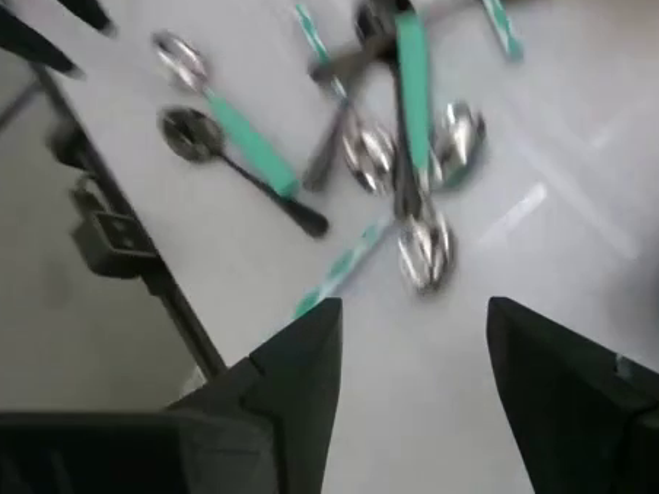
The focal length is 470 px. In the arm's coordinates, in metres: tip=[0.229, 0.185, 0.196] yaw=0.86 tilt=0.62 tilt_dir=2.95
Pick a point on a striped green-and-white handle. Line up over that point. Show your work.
Striped green-and-white handle: at (302, 13)
Where the gripper would land: (492, 315)
Gap right in the picture: about -0.135 m
Gap up in the picture: about 0.237 m
Picture right, in the arm's axes = (cos(yaw), sin(yaw)) = (cos(0.86), sin(0.86)) = (0.652, 0.758)
Picture up, in the arm's axes = (-sin(yaw), cos(yaw)) = (-0.758, 0.652)
Move = gap right * picture right + gap up * picture up = -0.135 * (0.652, 0.758) + 0.237 * (-0.758, 0.652) = (-0.268, 0.052) m
Goal = tip + move = (0.229, 0.185) + (-0.268, 0.052) = (-0.039, 0.237) m
Length of the move = sqrt((-0.268)^2 + 0.052^2) = 0.273 m
Lined up to begin with (within 0.02 m)? 0.273 >= 0.02, so no
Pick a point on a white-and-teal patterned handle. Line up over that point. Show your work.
White-and-teal patterned handle: at (500, 19)
Where the gripper would land: (492, 315)
Gap right in the picture: about 0.016 m
Gap up in the picture: about 0.198 m
Picture right, in the arm's axes = (cos(yaw), sin(yaw)) = (cos(0.86), sin(0.86)) = (0.652, 0.758)
Picture up, in the arm's axes = (-sin(yaw), cos(yaw)) = (-0.758, 0.652)
Move = gap right * picture right + gap up * picture up = 0.016 * (0.652, 0.758) + 0.198 * (-0.758, 0.652) = (-0.140, 0.141) m
Goal = tip + move = (0.229, 0.185) + (-0.140, 0.141) = (0.089, 0.326) m
Length of the move = sqrt((-0.140)^2 + 0.141^2) = 0.199 m
Lined up to begin with (within 0.02 m)? 0.199 >= 0.02, so no
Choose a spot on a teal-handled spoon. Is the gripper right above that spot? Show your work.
Teal-handled spoon: at (180, 57)
Where the gripper would land: (492, 315)
Gap right in the picture: about -0.255 m
Gap up in the picture: about 0.223 m
Picture right, in the arm's axes = (cos(yaw), sin(yaw)) = (cos(0.86), sin(0.86)) = (0.652, 0.758)
Picture up, in the arm's axes = (-sin(yaw), cos(yaw)) = (-0.758, 0.652)
Move = gap right * picture right + gap up * picture up = -0.255 * (0.652, 0.758) + 0.223 * (-0.758, 0.652) = (-0.335, -0.048) m
Goal = tip + move = (0.229, 0.185) + (-0.335, -0.048) = (-0.106, 0.137) m
Length of the move = sqrt((-0.335)^2 + (-0.048)^2) = 0.338 m
Lined up (within 0.02 m)? 0.338 >= 0.02, so no
